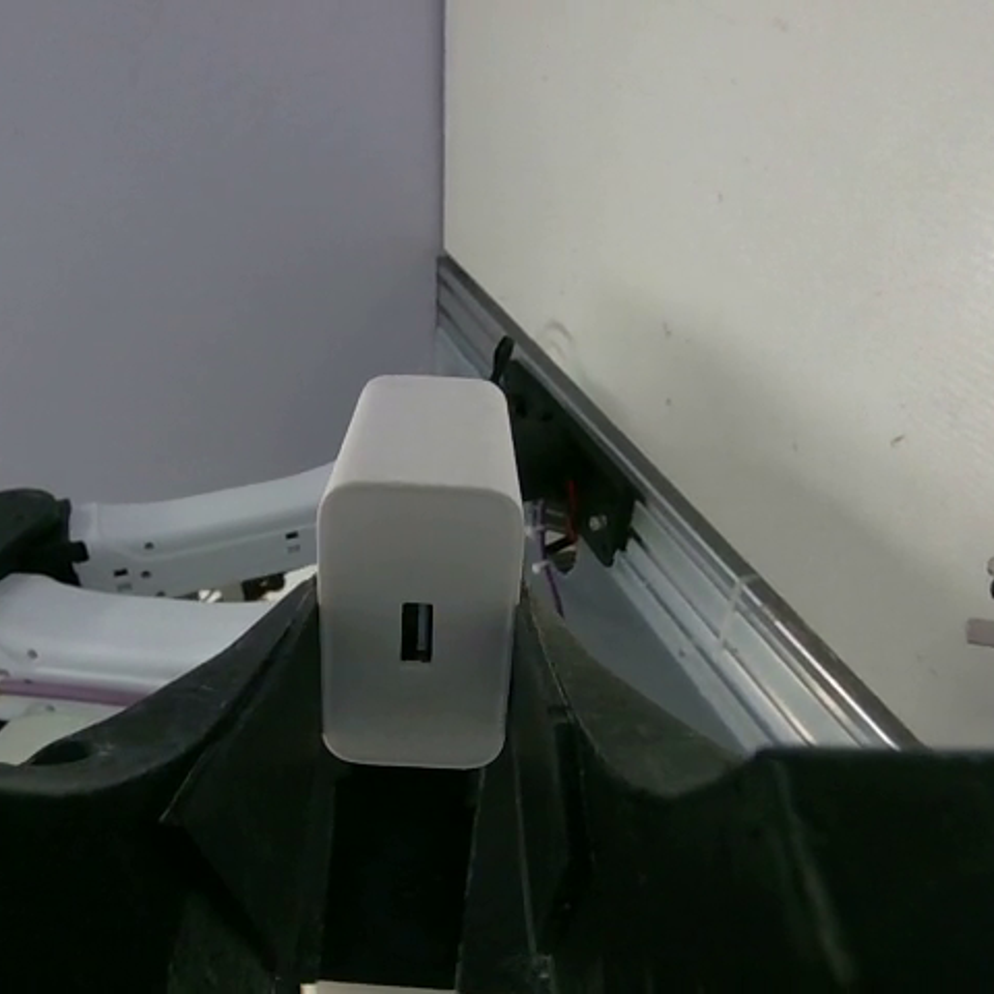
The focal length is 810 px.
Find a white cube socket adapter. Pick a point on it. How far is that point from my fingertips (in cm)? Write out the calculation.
Where the fingertips would meet: pixel (420, 594), depth ≈ 14.9 cm
White cube socket adapter: pixel (421, 537), depth ≈ 12.1 cm
Ahead = object depth − fingertip depth = 12.1 − 14.9 = -2.8 cm
Right of the fingertips ≈ 0.1 cm
Down from the fingertips ≈ -1.2 cm
Distance = √(ahead² + right² + down²) = √((-2.8)² + 0.1² + (-1.2)²) = 3.0 cm
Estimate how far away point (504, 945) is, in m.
0.203
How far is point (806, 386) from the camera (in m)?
0.356
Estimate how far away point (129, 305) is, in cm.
73.6
